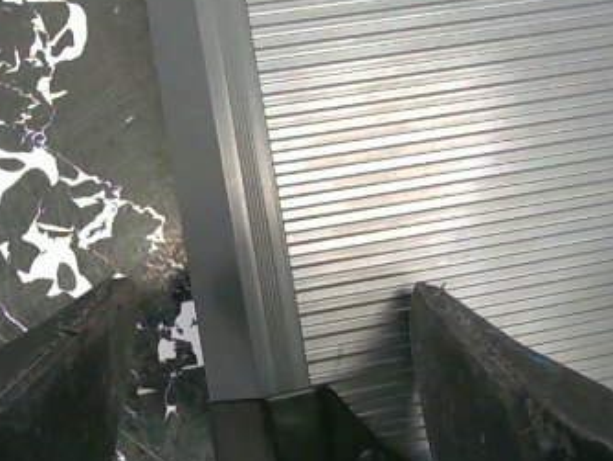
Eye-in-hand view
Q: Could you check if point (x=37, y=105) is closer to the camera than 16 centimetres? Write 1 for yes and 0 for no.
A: 0
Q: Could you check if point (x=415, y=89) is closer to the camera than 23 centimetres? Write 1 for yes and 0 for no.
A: 1
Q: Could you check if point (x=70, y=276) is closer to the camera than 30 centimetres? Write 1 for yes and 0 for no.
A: 1
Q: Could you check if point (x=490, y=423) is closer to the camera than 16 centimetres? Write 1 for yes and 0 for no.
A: 1
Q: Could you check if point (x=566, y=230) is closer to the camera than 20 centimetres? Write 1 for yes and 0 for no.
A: 1
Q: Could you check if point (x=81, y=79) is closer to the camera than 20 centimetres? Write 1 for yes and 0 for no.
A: 0
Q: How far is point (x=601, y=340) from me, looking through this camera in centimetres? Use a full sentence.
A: Seen from the camera, point (x=601, y=340) lies at a depth of 15.6 centimetres.
